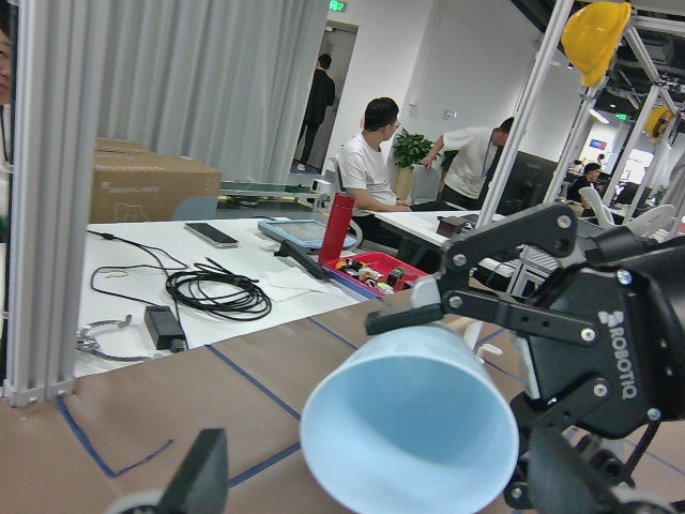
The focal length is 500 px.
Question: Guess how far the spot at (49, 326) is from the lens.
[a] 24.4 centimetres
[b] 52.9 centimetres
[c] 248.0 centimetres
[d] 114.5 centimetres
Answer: [b] 52.9 centimetres

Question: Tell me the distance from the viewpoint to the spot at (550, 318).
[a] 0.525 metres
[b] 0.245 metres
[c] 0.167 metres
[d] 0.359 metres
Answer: [b] 0.245 metres

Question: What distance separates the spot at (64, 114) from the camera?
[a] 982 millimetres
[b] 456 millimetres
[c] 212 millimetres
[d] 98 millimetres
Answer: [b] 456 millimetres

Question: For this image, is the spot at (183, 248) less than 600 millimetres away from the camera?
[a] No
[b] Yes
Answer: [a] No

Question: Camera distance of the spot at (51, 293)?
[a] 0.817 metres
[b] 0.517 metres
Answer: [b] 0.517 metres

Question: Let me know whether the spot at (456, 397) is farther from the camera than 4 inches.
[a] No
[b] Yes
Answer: [b] Yes

